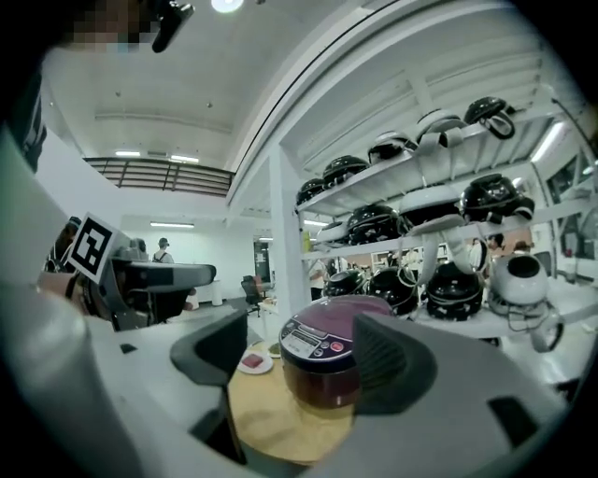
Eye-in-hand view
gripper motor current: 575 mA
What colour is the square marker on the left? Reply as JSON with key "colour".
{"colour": "black and white"}
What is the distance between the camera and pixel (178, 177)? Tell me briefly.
About 2.65 m.
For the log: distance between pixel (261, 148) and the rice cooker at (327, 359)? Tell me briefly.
Close to 2.17 m.
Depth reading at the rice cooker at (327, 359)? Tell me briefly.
Roughly 0.20 m from the viewpoint.
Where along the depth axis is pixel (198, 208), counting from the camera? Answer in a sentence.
Its depth is about 2.93 m.
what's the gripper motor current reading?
575 mA
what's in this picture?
A wide-angle gripper view of an indoor space, with a rice cooker on a round wooden surface between the jaws, shelves of black and white appliances to the right, and a few people in the background.
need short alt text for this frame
Fisheye gripper view of a kitchen appliance on a table beside loaded shelves.
